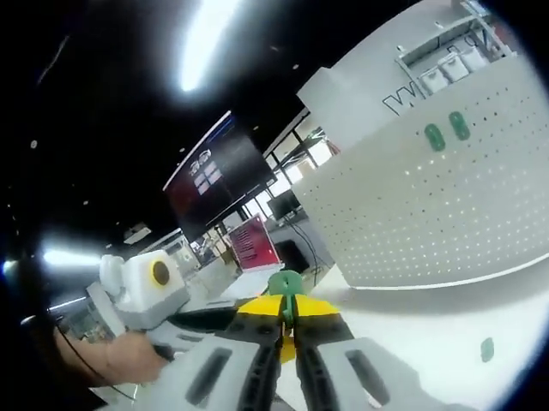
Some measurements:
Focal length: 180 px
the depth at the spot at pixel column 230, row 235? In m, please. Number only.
0.978
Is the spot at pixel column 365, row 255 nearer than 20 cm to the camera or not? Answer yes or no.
No
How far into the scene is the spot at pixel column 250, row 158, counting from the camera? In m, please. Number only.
0.647
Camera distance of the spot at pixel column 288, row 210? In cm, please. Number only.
303.8
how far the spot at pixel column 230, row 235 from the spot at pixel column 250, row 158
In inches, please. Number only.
19.8
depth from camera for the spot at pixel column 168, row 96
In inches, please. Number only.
58.4
